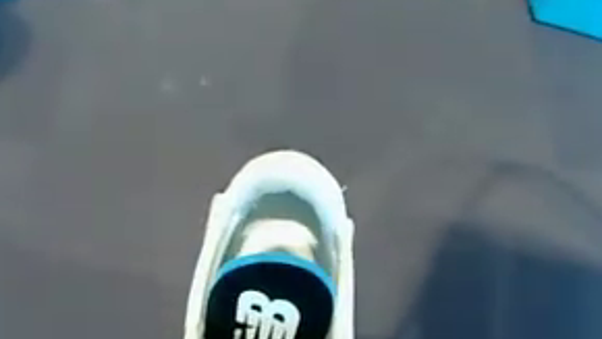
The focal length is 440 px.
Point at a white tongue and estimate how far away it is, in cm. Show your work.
Pixel: (291, 238)
Edge pixels: (243, 235), (315, 241)
Size in the image = √((315 − 243)² + (241 − 235)²) = 72 px
Physical size ≈ 2.9 cm
Depth = focal length × physical size / size in the image = 440 × 2.9 / 72 = 17.7 cm
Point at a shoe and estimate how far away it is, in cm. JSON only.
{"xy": [272, 275], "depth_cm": 16.1}
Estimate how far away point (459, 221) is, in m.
0.298
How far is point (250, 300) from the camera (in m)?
0.164
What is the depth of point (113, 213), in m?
0.281
